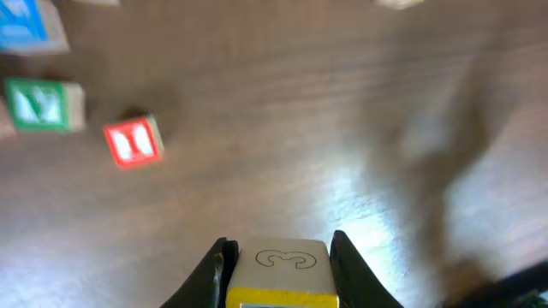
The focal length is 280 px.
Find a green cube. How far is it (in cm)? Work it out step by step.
Pixel: (43, 105)
Edge pixels: (43, 130), (45, 80)
Size in pixels = √((45 − 43)² + (130 − 80)²) = 50 px
Real size ≈ 3.3 cm
Depth = focal length × real size ÷ size in pixels = 280 × 3.3 ÷ 50 = 18.5 cm
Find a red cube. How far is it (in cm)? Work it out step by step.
Pixel: (133, 142)
Edge pixels: (128, 120), (141, 165)
Size in pixels = √((141 − 128)² + (165 − 120)²) = 47 px
Real size ≈ 3.4 cm
Depth = focal length × real size ÷ size in pixels = 280 × 3.4 ÷ 47 = 20.3 cm
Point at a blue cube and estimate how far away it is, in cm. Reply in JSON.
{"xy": [30, 21], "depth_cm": 16.8}
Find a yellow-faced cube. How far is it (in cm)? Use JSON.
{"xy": [278, 273], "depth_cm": 7.3}
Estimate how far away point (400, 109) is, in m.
0.28
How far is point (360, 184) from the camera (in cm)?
29.3
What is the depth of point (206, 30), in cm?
22.3
